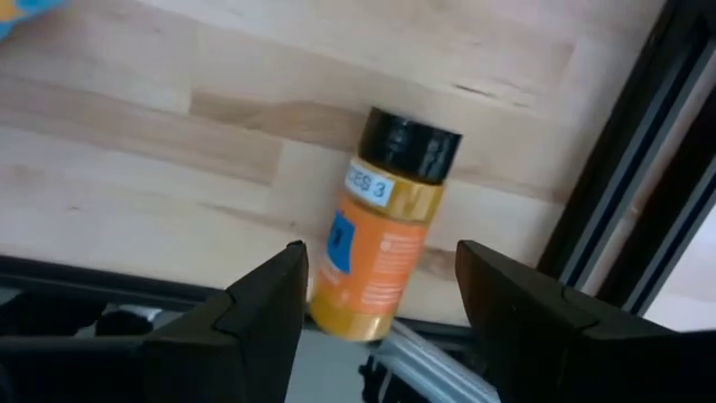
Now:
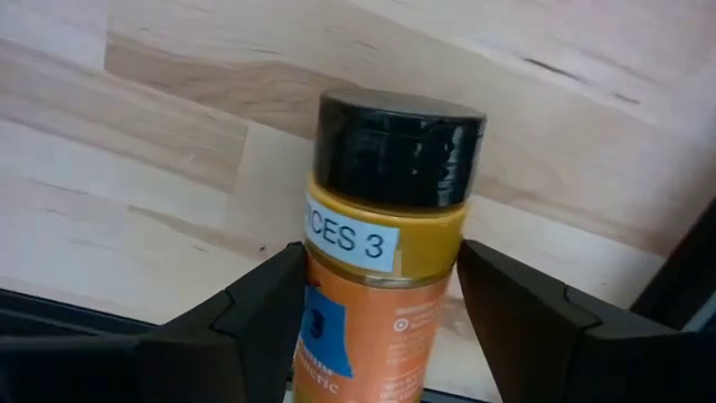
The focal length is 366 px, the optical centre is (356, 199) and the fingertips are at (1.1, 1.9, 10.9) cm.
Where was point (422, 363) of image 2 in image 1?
[399, 284]
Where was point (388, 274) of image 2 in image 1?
[384, 209]
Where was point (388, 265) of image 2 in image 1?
[385, 203]
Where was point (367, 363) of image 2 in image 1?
[359, 267]
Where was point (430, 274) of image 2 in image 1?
[413, 219]
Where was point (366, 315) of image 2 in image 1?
[365, 233]
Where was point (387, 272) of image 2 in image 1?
[383, 207]
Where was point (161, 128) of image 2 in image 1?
[223, 147]
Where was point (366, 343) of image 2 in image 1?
[362, 252]
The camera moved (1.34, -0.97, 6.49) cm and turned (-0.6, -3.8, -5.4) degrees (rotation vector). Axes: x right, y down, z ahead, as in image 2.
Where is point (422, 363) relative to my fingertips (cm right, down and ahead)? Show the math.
In image 1: (399, 284)
Lens distortion: small
Without the rotation = (399, 284) rotated by (0.6, 3.8, 5.4) degrees = (416, 286)
Disparity in y = 286 - 363 = -77 px
Pixels from centre = 286 - 199 = 87 px
Depth = (focal length · move down - pixels from centre · move ahead) / disparity = (366 · (-0.97) - 87 · 6.49) / (-77) = (-355.02 - 564.63) / (-77) = -919.65 / (-77) = 11.9 cm
Right of the camera = (x - centre x) · depth / focal length = (422 - 356) · 11.9 / 366 = 2.1 cm
Down from the camera = (y - centre y) · depth / focal length = (363 - 199) · 11.9 / 366 = 5.3 cm
Offset = (right, down, depth) - fingertips = (2.1, 5.3, 11.9) - (1.1, 1.9, 10.9) = (1.0, 3.4, 1.0) cm
Between the fingers? no
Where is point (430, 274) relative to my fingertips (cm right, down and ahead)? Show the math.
In image 1: (413, 219)
Lens distortion: small
Without the rotation = (413, 219) rotated by (0.6, 3.8, 5.4) degrees = (436, 222)
Disparity in y = 222 - 274 = -52 px
Pixels from centre = 222 - 199 = 23 px
Depth = (focal length · move down - pixels from centre · move ahead) / disparity = (366 · (-0.97) - 23 · 6.49) / (-52) = (-355.02 - 149.27) / (-52) = -504.29 / (-52) = 9.7 cm
Right of the camera = (x - centre x) · depth / focal length = (430 - 356) · 9.7 / 366 = 2.0 cm
Down from the camera = (y - centre y) · depth / focal length = (274 - 199) · 9.7 / 366 = 2.0 cm
Offset = (right, down, depth) - fingertips = (2.0, 2.0, 9.7) - (1.1, 1.9, 10.9) = (0.9, 0.1, -1.2) cm
Between the fingers? yes
